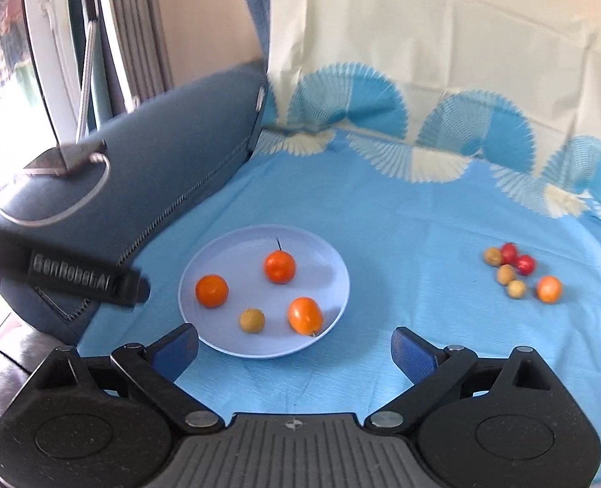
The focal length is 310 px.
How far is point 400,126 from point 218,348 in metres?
0.560

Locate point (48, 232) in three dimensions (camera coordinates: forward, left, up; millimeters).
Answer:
(271, 284, 17)

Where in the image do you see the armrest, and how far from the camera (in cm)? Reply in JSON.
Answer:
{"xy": [164, 141], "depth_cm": 43.8}

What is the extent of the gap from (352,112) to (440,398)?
65.2cm

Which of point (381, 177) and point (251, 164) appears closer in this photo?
point (381, 177)

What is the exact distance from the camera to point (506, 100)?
1.639 ft

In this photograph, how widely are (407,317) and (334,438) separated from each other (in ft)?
1.047

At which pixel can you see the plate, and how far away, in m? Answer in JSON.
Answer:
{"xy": [332, 262], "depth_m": 0.387}

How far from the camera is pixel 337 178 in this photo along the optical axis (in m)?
0.562

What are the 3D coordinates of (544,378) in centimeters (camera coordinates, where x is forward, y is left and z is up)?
(6.4, -7.1, -3.8)

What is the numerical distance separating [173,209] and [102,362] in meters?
0.423

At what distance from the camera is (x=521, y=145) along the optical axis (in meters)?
0.528

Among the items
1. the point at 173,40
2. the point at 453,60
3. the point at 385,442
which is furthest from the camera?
the point at 173,40

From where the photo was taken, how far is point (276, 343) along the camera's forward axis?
317 millimetres

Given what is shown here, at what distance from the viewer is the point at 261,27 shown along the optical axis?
2.080 feet

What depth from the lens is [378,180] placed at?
555 millimetres

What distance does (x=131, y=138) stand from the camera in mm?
401

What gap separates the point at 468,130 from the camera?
1.842 feet

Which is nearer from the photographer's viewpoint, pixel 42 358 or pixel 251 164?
pixel 42 358

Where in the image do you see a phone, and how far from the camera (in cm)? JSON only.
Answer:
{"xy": [63, 160], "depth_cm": 32.3}
